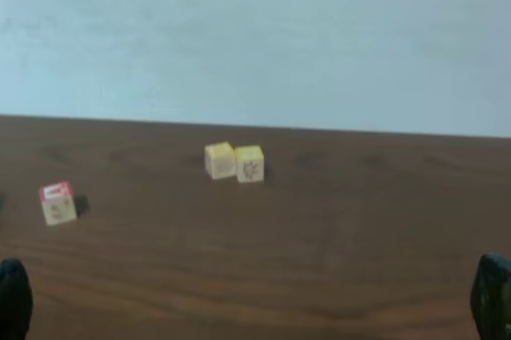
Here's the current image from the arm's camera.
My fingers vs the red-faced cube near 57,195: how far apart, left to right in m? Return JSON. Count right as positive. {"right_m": -0.185}
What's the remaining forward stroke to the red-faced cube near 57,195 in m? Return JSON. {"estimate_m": 0.303}
